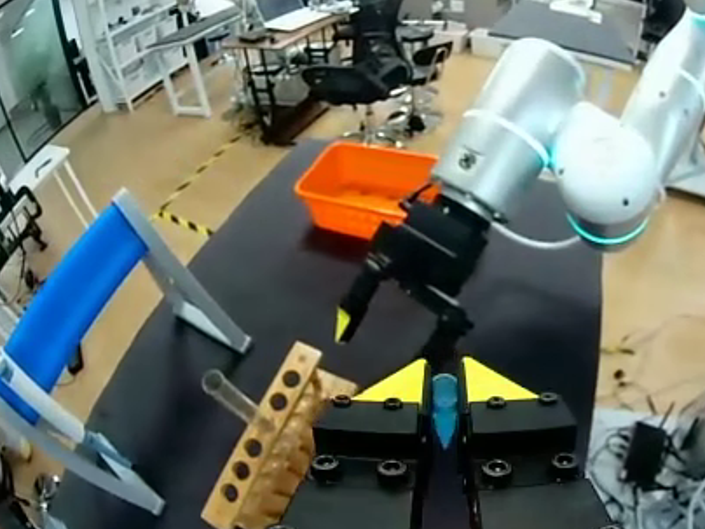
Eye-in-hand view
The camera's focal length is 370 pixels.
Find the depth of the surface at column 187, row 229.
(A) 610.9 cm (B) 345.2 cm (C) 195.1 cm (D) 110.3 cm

(C)

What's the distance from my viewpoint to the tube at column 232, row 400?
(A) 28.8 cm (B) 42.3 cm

(A)

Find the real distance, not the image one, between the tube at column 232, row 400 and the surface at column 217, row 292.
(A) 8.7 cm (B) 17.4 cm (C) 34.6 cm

(C)

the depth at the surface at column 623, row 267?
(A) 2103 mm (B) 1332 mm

(B)

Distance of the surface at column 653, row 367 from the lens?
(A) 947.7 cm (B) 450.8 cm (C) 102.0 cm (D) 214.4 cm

(C)

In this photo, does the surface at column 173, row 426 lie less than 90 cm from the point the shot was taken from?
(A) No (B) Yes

(B)

